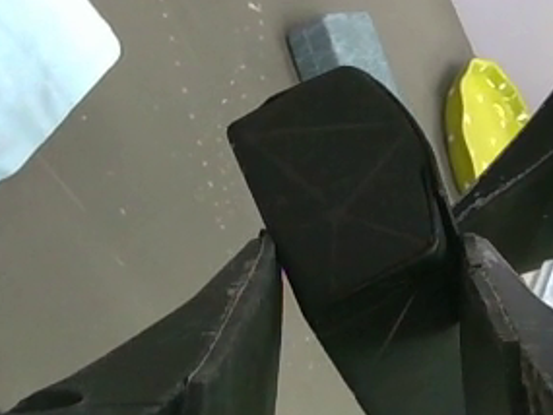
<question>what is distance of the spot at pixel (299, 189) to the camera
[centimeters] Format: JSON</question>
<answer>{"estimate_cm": 14.3}</answer>
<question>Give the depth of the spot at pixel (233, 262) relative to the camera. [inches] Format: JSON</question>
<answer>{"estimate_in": 5.3}</answer>
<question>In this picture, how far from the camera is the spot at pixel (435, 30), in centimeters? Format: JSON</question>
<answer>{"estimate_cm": 70.8}</answer>
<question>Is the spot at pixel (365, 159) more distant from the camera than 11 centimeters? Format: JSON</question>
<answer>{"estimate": true}</answer>
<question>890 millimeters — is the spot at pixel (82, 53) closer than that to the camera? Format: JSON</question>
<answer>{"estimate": true}</answer>
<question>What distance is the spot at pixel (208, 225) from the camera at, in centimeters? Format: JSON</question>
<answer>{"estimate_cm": 41.7}</answer>
